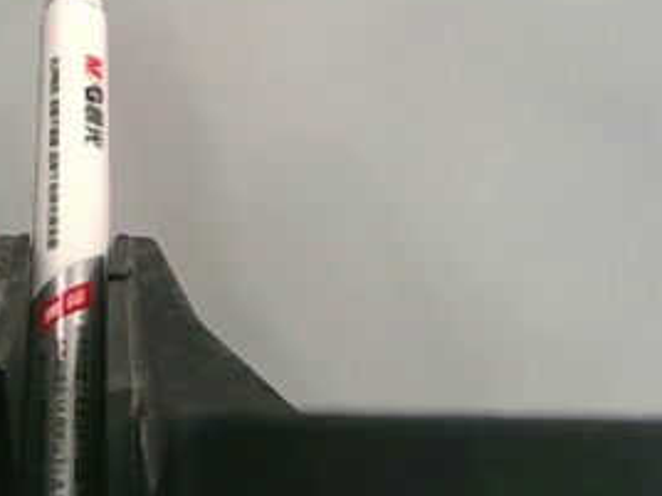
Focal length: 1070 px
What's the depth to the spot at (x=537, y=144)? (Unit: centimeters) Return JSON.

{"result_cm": 22.5}

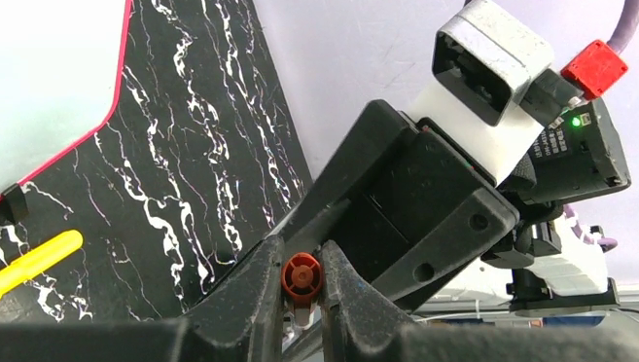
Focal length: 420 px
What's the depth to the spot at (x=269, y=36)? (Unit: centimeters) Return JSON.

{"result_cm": 76.1}

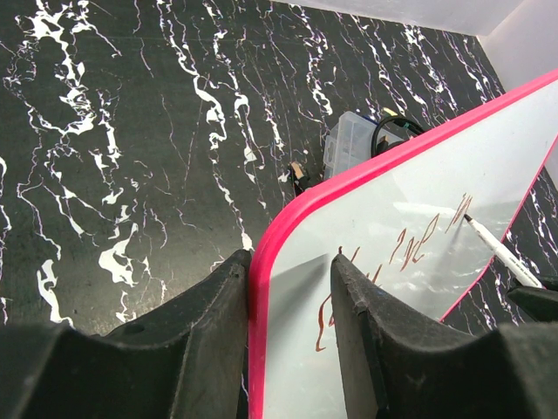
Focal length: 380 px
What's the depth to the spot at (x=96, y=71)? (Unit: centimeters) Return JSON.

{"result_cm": 39.7}

